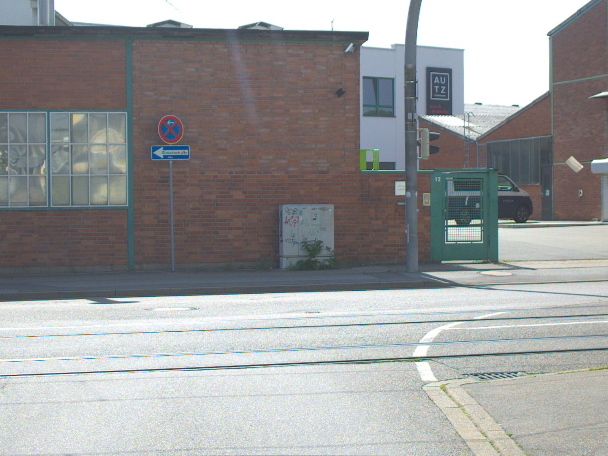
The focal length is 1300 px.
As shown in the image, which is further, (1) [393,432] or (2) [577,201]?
(2) [577,201]

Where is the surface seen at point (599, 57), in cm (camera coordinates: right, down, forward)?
(1088, -622, 4807)

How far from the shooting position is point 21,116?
26639 mm

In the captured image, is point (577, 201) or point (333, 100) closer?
point (333, 100)

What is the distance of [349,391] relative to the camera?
967 cm

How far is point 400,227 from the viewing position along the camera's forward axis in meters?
28.5

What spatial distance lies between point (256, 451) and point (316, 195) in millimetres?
20762

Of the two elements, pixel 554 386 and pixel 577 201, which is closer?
pixel 554 386

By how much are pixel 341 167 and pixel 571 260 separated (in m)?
5.75

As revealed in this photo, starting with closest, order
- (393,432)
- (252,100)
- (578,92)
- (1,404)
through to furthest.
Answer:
(393,432) → (1,404) → (252,100) → (578,92)

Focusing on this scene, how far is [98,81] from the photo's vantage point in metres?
27.0

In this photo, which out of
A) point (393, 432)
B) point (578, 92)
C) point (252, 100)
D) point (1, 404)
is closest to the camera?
point (393, 432)

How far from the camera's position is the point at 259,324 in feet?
47.7

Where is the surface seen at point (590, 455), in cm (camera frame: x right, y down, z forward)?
(157, 124, 716)

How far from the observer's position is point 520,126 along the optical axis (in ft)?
177

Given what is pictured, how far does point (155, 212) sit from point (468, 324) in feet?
45.4

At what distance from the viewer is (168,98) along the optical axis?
89.5 ft

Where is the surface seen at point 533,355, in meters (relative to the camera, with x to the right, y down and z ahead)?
(2.09, 1.15, 11.89)

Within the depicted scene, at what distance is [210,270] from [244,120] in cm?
362

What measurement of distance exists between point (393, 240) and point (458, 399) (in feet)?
63.1

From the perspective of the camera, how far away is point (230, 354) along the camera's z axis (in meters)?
11.9

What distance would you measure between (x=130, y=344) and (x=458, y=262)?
16480 millimetres

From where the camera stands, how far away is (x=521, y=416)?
8.48 metres
